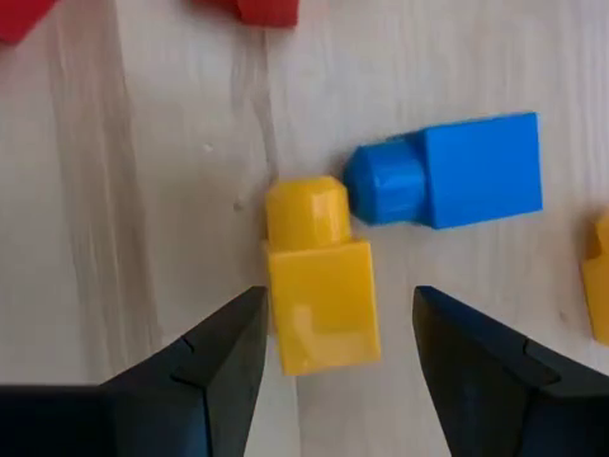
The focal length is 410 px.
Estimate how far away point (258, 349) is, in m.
0.09
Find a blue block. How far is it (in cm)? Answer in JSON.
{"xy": [447, 177], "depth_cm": 12.1}
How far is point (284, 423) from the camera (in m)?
0.15
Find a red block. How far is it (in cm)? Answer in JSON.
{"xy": [8, 18], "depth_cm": 11.4}
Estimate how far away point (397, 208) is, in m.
0.12
